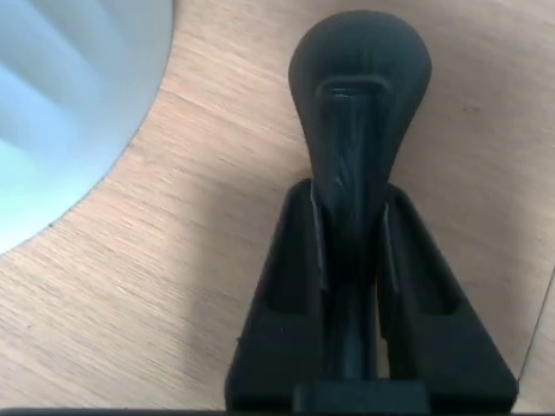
Question: How far is pixel x=201, y=252 from me, looking through this camera? Tell me briefly.
Answer: Around 14.8 cm.

Question: Give the 3D distance separating pixel x=205, y=283 and pixel x=547, y=385. Tell me briefly.
Answer: The distance is about 13.0 cm.

Question: Checking: how far is pixel x=548, y=366 from my camera right now? Tell me briefly.
Answer: Roughly 13.2 cm.

Question: Calculate the distance from pixel x=213, y=283 to pixel x=201, y=252. Tell me briefly.
Answer: Approximately 1.2 cm.

